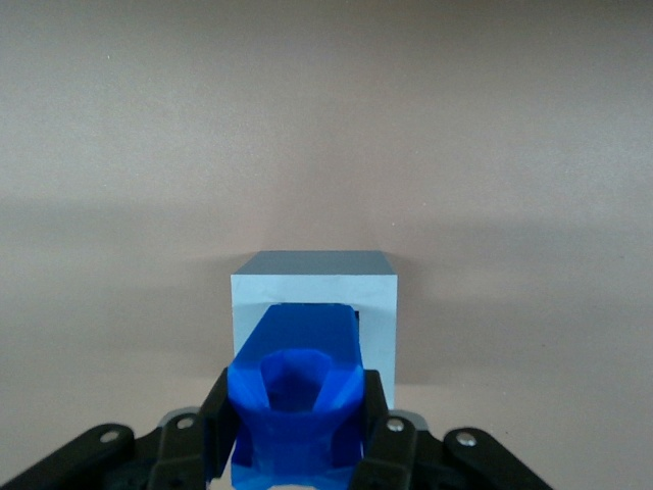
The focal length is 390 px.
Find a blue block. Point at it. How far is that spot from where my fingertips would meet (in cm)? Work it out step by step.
Where the fingertips would meet: pixel (306, 380), depth ≈ 15.5 cm
Blue block: pixel (296, 377), depth ≈ 14.4 cm
Forward = object depth - fingertip depth = 14.4 - 15.5 = -1.1 cm
Right of the fingertips ≈ -0.3 cm
Down from the fingertips ≈ -0.5 cm
Total distance = √(forward² + right² + down²) = √((-1.1)² + (-0.3)² + (-0.5)²) = 1.2 cm
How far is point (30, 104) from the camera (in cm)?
27.4
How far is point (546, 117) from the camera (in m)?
0.273
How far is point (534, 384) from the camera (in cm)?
30.3
